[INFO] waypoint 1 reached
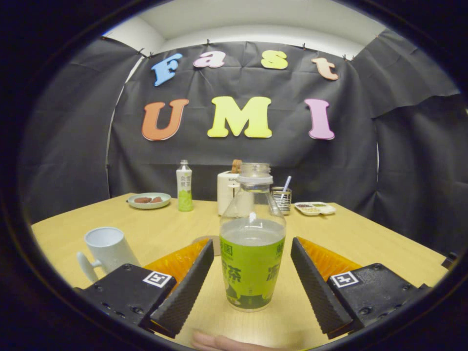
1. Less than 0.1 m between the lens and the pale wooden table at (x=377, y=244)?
no
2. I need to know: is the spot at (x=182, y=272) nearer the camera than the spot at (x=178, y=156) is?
yes
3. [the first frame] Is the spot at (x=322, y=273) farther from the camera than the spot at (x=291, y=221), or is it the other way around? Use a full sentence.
As for the spot at (x=322, y=273) and the spot at (x=291, y=221), the farther away is the spot at (x=291, y=221).
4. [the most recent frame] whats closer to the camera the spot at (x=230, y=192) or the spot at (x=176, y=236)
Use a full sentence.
Depth-wise, of the spot at (x=230, y=192) and the spot at (x=176, y=236), the nearer is the spot at (x=176, y=236).
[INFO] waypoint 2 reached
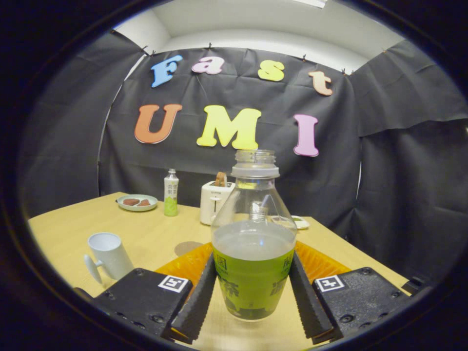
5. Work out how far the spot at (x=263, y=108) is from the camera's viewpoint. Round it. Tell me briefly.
The spot at (x=263, y=108) sits 0.89 m from the camera.
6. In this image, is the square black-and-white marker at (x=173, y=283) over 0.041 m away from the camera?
yes
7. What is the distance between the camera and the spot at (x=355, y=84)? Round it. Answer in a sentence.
The distance between the camera and the spot at (x=355, y=84) comes out to 0.78 m.
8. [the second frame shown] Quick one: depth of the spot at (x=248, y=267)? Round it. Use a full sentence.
The range from the camera to the spot at (x=248, y=267) is 0.08 m.
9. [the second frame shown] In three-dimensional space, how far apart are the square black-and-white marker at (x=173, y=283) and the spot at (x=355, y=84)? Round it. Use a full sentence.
The spot at (x=355, y=84) lies at a distance from the square black-and-white marker at (x=173, y=283) of about 1.57 m.
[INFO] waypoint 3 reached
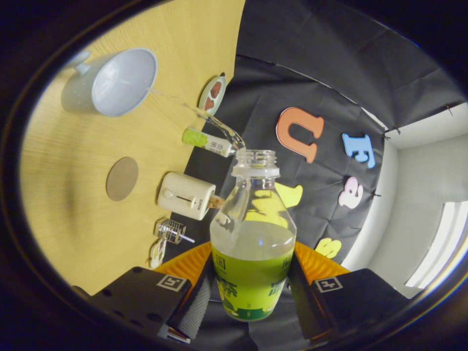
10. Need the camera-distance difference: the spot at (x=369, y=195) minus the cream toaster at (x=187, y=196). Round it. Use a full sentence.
Subtracting the depth of the cream toaster at (x=187, y=196) from that of the spot at (x=369, y=195) gives 0.40 m.
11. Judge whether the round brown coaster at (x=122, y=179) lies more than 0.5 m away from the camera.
no
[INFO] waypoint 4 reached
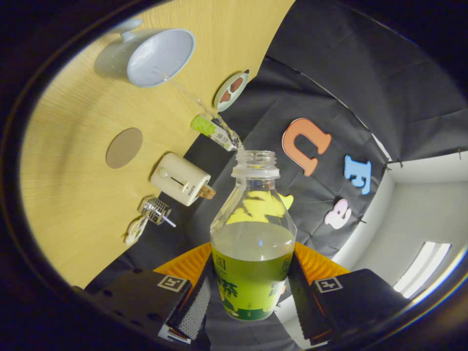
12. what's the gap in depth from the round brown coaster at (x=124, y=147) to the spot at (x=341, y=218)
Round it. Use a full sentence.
The depth gap between the round brown coaster at (x=124, y=147) and the farther spot at (x=341, y=218) is 0.61 m.
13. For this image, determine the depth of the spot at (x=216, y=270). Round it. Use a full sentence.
The camera sees the spot at (x=216, y=270) at a depth of 0.10 m.
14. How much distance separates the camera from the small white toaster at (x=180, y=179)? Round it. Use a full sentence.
From the viewpoint of this photo, the small white toaster at (x=180, y=179) is 0.48 m away.
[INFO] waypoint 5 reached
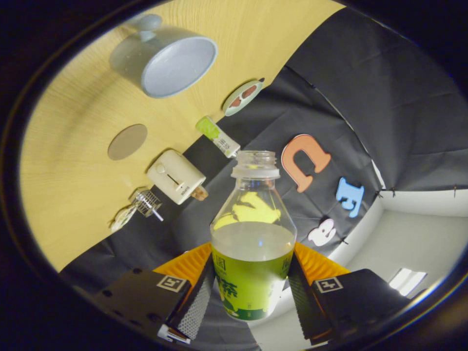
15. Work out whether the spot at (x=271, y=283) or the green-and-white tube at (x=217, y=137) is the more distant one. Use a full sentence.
Of the two, the spot at (x=271, y=283) and the green-and-white tube at (x=217, y=137), the farther is the green-and-white tube at (x=217, y=137).
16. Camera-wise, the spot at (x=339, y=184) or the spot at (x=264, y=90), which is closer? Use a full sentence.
In the comparison between the spot at (x=339, y=184) and the spot at (x=264, y=90), the closer to the camera is the spot at (x=264, y=90).
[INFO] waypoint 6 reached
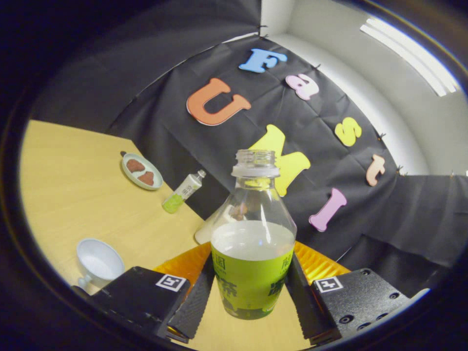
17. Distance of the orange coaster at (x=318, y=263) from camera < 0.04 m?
no
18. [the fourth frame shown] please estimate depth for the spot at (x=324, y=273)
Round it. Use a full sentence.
Relative to the camera, the spot at (x=324, y=273) sits at a depth of 0.07 m.
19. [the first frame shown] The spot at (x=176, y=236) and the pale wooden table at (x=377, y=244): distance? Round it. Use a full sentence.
The spot at (x=176, y=236) and the pale wooden table at (x=377, y=244) are 0.52 m apart.
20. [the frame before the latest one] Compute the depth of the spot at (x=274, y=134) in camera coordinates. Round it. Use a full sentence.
In camera coordinates, the spot at (x=274, y=134) has a depth of 0.81 m.
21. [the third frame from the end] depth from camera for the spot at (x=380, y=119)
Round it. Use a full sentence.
Looking through the camera, the spot at (x=380, y=119) is about 0.62 m away.
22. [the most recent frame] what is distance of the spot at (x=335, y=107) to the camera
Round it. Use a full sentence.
Relative to the camera, the spot at (x=335, y=107) sits at a depth of 0.84 m.
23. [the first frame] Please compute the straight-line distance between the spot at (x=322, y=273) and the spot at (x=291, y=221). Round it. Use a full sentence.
The real-world distance between the spot at (x=322, y=273) and the spot at (x=291, y=221) is approximately 0.44 m.
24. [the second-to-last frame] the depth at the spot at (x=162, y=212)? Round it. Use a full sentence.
Along the camera's viewing axis, the spot at (x=162, y=212) is 0.79 m out.
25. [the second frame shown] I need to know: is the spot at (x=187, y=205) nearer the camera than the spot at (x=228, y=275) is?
no
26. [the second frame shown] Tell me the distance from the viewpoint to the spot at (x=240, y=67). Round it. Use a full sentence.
As far as I can tell, the spot at (x=240, y=67) is 0.89 m from the camera.
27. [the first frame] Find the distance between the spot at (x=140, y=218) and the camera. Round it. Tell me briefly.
The scene depth at the spot at (x=140, y=218) is 0.46 m.
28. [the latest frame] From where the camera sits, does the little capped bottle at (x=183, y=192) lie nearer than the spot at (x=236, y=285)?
no
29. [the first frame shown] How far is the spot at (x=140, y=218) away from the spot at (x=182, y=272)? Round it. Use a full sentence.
The 3D distance between the spot at (x=140, y=218) and the spot at (x=182, y=272) comes to 0.49 m.
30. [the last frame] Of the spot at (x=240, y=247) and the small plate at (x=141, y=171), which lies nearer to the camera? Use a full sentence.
Measured from the camera, the closer of the spot at (x=240, y=247) and the small plate at (x=141, y=171) is the spot at (x=240, y=247).
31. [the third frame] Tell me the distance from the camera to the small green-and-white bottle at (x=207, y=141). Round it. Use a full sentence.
The range from the camera to the small green-and-white bottle at (x=207, y=141) is 0.53 m.
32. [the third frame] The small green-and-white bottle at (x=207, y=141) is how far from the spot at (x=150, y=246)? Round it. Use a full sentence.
Going straight from the spot at (x=150, y=246) to the small green-and-white bottle at (x=207, y=141) covers 0.58 m.
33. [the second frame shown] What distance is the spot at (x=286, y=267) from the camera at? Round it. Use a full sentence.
The image puts the spot at (x=286, y=267) at a depth of 0.09 m.
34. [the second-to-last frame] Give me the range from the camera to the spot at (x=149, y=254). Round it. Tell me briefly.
The scene depth at the spot at (x=149, y=254) is 0.80 m.
